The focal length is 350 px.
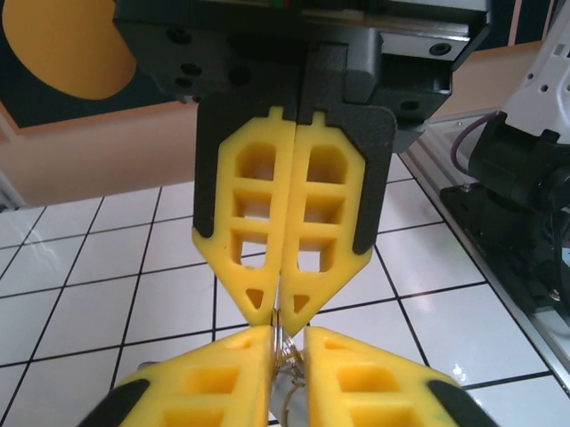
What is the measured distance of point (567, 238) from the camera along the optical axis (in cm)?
37.6

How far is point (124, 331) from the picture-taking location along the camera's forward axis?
38.8cm

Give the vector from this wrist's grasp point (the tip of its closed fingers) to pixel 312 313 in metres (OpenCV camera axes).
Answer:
(0.007, -0.006, 0.008)

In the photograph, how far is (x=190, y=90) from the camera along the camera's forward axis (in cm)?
12.4

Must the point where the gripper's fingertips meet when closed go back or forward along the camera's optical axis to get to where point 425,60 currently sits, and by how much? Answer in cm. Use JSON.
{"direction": "forward", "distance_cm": 2.0}

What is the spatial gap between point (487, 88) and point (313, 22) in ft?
2.231

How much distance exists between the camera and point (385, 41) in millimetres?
101

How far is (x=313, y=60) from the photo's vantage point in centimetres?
9.1

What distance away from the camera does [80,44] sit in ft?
1.718

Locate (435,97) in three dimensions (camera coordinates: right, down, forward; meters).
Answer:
(0.051, -0.040, 0.117)

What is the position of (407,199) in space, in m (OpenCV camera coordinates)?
(0.175, -0.022, 0.496)

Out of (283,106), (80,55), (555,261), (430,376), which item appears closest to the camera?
(430,376)

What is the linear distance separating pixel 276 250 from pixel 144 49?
6.9 cm

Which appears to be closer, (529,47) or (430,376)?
(430,376)

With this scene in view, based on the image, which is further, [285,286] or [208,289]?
[208,289]

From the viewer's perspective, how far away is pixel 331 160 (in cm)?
10.2

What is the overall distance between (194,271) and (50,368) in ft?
0.582

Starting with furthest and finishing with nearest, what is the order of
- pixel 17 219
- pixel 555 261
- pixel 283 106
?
pixel 17 219 → pixel 555 261 → pixel 283 106

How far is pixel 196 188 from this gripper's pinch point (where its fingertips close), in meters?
0.049

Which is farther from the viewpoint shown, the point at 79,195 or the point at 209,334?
the point at 79,195

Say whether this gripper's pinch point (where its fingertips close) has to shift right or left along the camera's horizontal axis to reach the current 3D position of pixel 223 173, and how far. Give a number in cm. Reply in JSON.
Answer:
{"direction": "left", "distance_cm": 1.8}

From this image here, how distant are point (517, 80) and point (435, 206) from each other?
0.354 metres

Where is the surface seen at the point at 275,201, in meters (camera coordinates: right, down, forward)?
(-0.002, -0.004, 0.096)

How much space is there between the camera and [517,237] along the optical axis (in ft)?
1.248

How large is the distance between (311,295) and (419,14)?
85 mm

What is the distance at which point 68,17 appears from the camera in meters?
0.500
